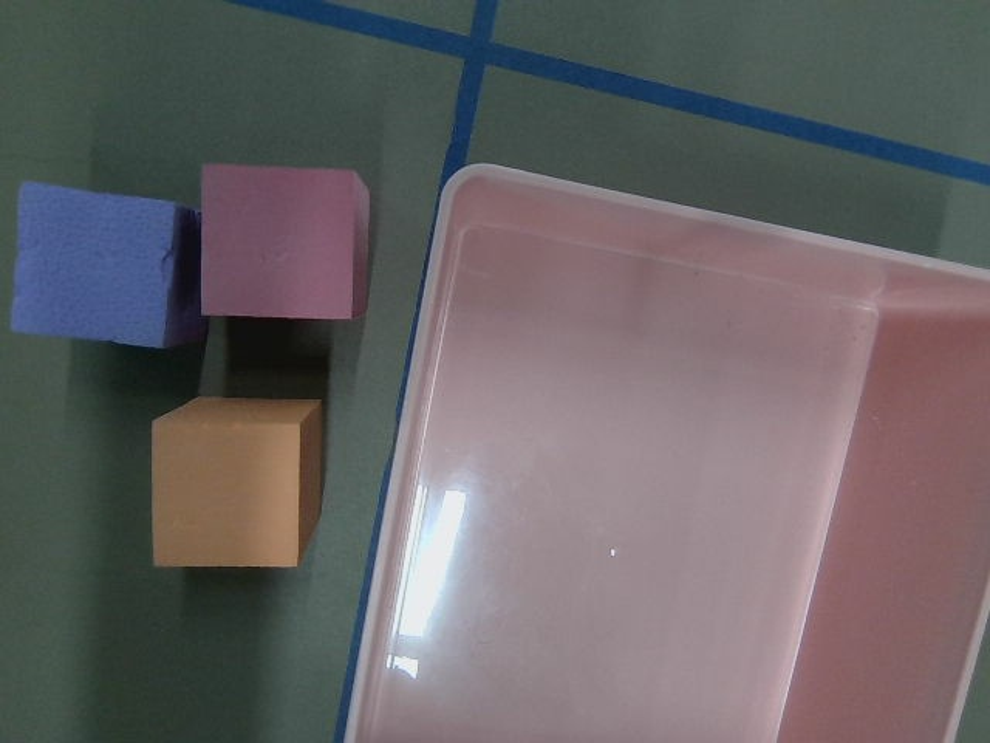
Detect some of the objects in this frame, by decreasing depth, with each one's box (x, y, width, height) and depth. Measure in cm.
1. pink plastic bin: [345, 166, 645, 577], 37.2 cm
2. orange cube: [152, 398, 170, 169], 29.7 cm
3. magenta cube: [201, 164, 169, 155], 28.8 cm
4. blue cube: [11, 183, 196, 165], 28.0 cm

